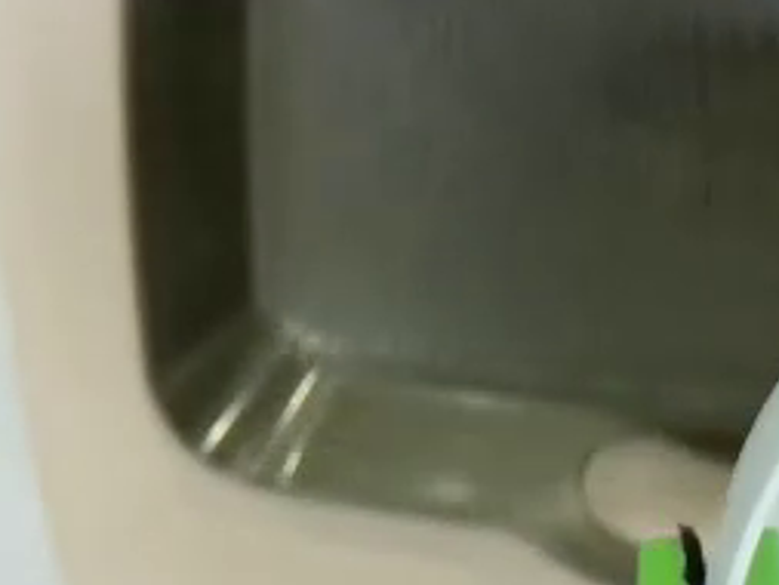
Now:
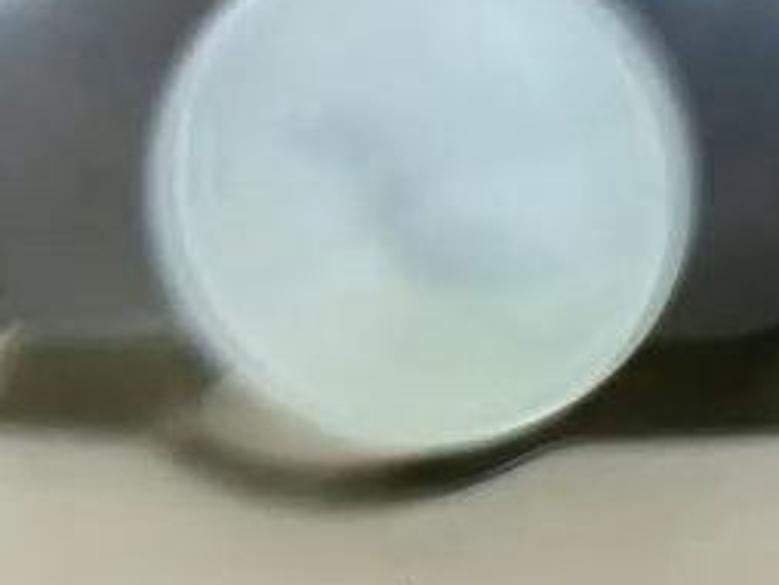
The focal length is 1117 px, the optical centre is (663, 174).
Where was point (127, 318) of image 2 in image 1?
[477, 372]
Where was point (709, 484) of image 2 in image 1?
out of view
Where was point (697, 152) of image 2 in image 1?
out of view
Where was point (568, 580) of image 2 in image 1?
out of view
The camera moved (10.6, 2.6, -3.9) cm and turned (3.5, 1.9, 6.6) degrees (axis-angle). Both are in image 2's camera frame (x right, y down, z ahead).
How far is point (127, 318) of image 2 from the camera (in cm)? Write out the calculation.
In image 1: (477, 372)
Lens distortion: too large to triangulate
Depth ≈ 28.9 cm
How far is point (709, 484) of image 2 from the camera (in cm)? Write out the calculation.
In image 1: out of view, so can't triangulate
Depth ≈ 30.6 cm
